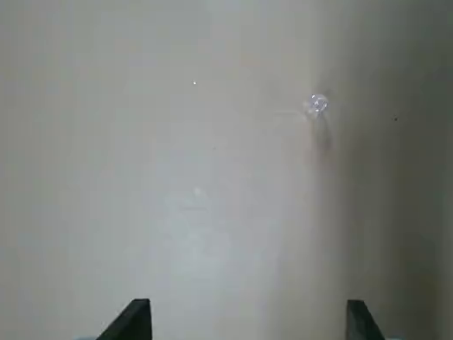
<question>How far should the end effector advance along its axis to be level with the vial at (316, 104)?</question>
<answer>41.2 centimeters</answer>
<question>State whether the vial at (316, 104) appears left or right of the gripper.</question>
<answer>Right</answer>
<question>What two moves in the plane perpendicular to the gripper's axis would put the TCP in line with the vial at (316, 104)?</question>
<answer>Right by 7.9 centimeters; up by 14.9 centimeters</answer>
